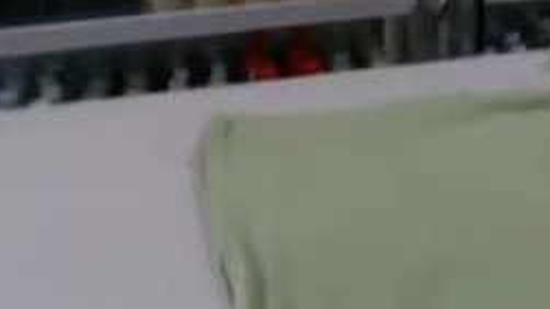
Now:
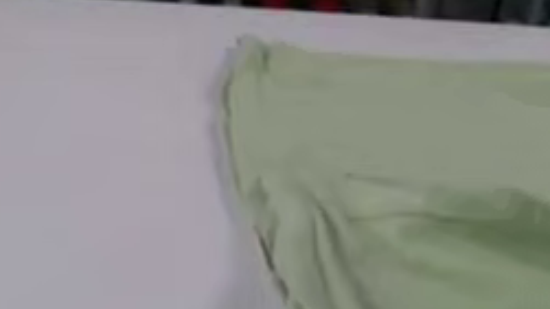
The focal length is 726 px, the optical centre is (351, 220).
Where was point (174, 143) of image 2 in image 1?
[168, 204]
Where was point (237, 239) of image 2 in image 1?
[216, 263]
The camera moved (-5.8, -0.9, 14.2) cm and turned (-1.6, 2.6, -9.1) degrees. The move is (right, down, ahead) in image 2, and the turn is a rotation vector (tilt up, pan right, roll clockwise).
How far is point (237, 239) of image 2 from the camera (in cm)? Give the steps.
In image 1: (216, 263)
Lens distortion: small
Corrected for the turn = (216, 263) rotated by (1.6, -2.6, 9.1) degrees = (178, 218)
Parallax in x = 178 − 237 = -59 px
Pixels from centre = 178 − 351 = -173 px
Depth = (focal length × move right − pixels from centre × move ahead) ÷ parallax = (726 × (-5.8) − (-173) × 14.2) ÷ (-59) = (-4210.8 − (-2456.6)) ÷ (-59) = -1754.2 ÷ (-59) = 29.7 cm
